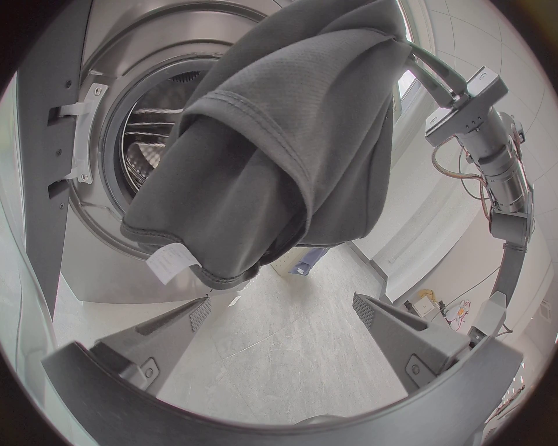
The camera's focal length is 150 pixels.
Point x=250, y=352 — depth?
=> Point x=250, y=352 sits about 41.3 centimetres away.
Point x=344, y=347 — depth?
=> Point x=344, y=347 sits about 63.3 centimetres away.
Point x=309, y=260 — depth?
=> Point x=309, y=260 sits about 71.0 centimetres away.
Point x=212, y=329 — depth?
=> Point x=212, y=329 sits about 41.0 centimetres away.
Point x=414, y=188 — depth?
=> Point x=414, y=188 sits about 164.6 centimetres away.
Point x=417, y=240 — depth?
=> Point x=417, y=240 sits about 176.5 centimetres away.
